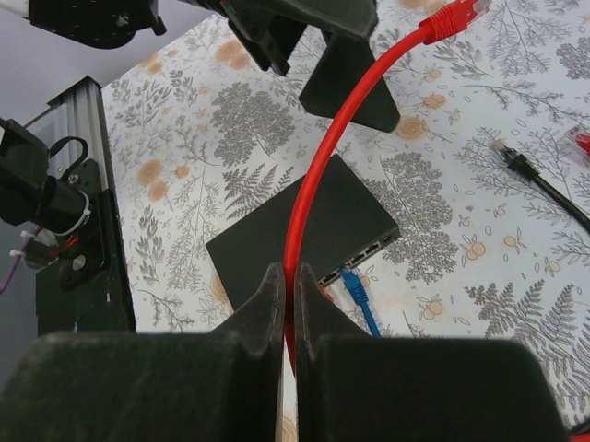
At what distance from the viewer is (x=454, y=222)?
30.8 cm

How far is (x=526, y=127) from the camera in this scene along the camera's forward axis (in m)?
0.322

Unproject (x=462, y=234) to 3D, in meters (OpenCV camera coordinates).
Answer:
(0.140, 0.008, 0.302)

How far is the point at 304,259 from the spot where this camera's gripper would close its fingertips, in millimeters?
168

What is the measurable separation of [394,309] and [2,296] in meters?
0.510

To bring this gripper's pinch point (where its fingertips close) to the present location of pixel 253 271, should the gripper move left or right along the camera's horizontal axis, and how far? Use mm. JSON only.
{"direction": "left", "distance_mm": 36}

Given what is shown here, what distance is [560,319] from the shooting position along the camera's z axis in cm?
25.2

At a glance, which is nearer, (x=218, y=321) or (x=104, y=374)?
(x=104, y=374)

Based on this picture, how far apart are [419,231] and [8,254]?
0.559m

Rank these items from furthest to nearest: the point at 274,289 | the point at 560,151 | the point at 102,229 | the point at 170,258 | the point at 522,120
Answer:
1. the point at 102,229
2. the point at 170,258
3. the point at 522,120
4. the point at 560,151
5. the point at 274,289

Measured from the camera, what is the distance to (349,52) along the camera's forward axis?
254 millimetres

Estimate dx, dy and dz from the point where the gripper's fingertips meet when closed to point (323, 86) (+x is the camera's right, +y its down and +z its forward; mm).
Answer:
(21, -118, 108)

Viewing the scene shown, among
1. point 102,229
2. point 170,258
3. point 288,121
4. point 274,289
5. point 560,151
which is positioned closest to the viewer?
point 274,289

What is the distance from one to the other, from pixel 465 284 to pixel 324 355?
0.933ft

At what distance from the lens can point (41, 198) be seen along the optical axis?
1.322 feet

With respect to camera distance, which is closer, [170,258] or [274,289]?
[274,289]

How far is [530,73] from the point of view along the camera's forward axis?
344 mm

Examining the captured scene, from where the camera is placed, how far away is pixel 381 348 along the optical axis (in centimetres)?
3.3

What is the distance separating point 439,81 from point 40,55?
62.7 cm

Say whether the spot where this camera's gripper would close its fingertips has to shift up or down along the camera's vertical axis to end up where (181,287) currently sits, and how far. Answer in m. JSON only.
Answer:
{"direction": "down", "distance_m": 0.047}

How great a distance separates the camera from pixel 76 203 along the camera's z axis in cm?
45.2

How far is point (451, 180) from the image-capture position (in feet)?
1.069

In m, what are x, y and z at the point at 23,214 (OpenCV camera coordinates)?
(-0.305, -0.012, 0.401)

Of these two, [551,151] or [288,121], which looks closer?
[551,151]

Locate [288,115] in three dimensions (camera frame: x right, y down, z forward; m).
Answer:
(-0.009, -0.131, 0.434)

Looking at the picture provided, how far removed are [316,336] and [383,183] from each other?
29.1cm

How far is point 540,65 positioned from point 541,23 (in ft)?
0.189
